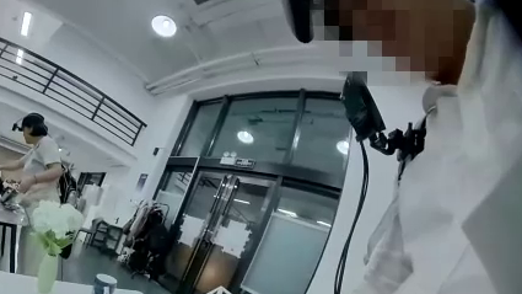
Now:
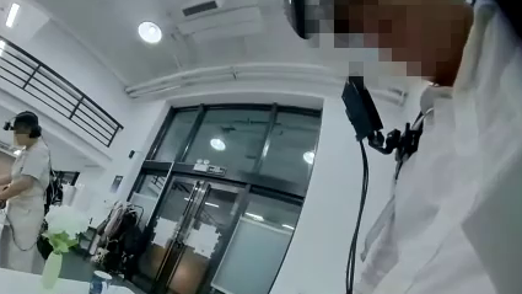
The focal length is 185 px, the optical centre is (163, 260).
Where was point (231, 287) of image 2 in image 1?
[262, 289]
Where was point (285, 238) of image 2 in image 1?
[321, 234]
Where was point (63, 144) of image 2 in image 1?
[86, 145]
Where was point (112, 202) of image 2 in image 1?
[138, 201]
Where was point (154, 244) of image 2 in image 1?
[180, 243]
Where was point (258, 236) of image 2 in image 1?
[291, 234]
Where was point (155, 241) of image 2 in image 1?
[182, 240]
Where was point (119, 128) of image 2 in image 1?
[143, 126]
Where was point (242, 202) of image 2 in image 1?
[273, 196]
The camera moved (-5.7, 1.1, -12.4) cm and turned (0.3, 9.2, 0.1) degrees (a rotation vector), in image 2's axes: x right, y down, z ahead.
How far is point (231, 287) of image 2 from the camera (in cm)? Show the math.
Same point in image 1: (262, 289)
Lens distortion: too large to triangulate
Depth ≈ 292.4 cm
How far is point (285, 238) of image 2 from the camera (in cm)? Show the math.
Same point in image 1: (321, 234)
Lens distortion: too large to triangulate
Depth ≈ 257.6 cm
